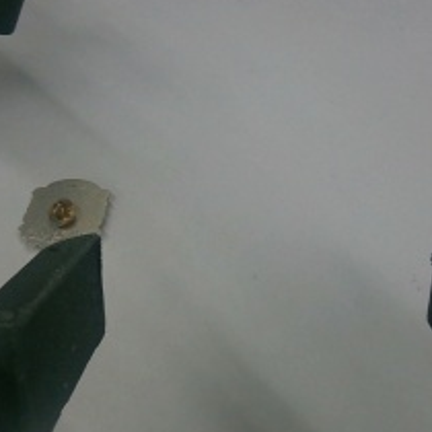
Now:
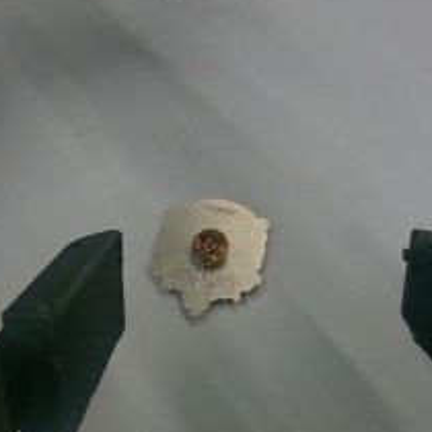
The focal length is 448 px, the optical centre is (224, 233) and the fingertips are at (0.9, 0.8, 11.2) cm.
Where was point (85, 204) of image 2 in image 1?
out of view
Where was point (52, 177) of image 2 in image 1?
out of view
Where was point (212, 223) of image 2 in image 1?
[64, 195]
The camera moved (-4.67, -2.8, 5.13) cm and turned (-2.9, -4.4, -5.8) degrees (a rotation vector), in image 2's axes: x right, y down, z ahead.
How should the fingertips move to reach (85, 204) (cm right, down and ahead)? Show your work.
Same point in image 1: out of view, so can't triangulate
Estimated depth ≈ 15.0 cm
Right of the camera = (x - centre x) · depth / focal length = (85 - 224) · 15.0 / 448 = -4.7 cm
Down from the camera = (y - centre y) · depth / focal length = (204 - 233) · 15.0 / 448 = -1.0 cm
Offset = (right, down, depth) - fingertips = (-4.7, -1.0, 15.0) - (0.9, 0.8, 11.2) = (-5.6, -1.8, 3.8) cm
Between the fingers? no
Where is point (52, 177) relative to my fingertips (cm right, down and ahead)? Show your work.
Same point in image 1: out of view, so can't triangulate
Estimated depth ≈ 15.7 cm
Right of the camera = (x - centre x) · depth / focal length = (52 - 224) · 15.7 / 448 = -6.0 cm
Down from the camera = (y - centre y) · depth / focal length = (177 - 233) · 15.7 / 448 = -2.0 cm
Offset = (right, down, depth) - fingertips = (-6.0, -2.0, 15.7) - (0.9, 0.8, 11.2) = (-6.9, -2.8, 4.5) cm
Between the fingers? no
